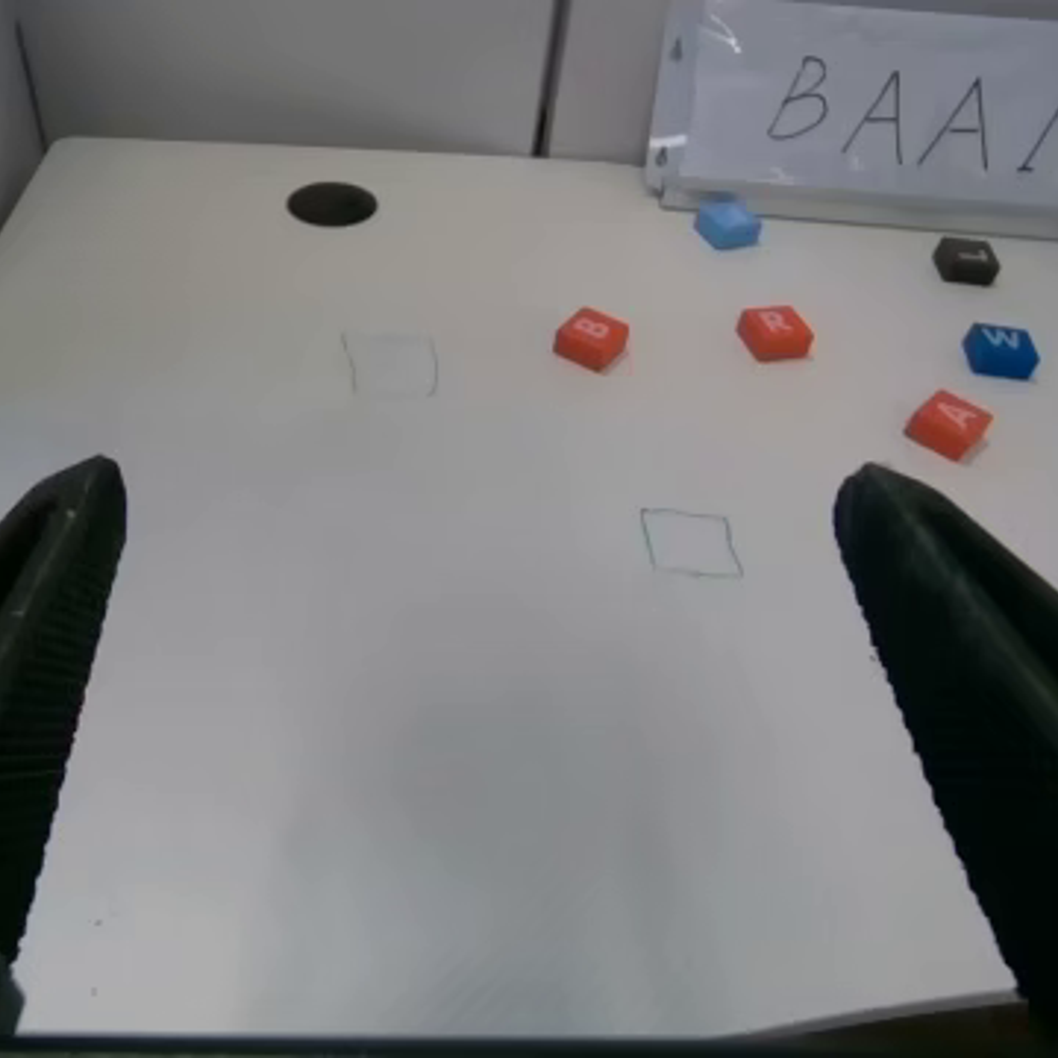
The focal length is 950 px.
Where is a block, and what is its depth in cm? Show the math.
Pixel: (774, 333)
Endpoints: (739, 333), (812, 333)
Apparent size = 812 − 739 = 73 px
Actual size ≈ 3.9 cm
Depth = focal length × actual size ÷ apparent size = 950 × 3.9 ÷ 73 = 50.8 cm
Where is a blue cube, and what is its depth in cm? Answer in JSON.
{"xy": [1000, 354], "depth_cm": 51.7}
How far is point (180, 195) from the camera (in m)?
0.622
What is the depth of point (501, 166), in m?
0.667
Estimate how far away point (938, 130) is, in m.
0.617
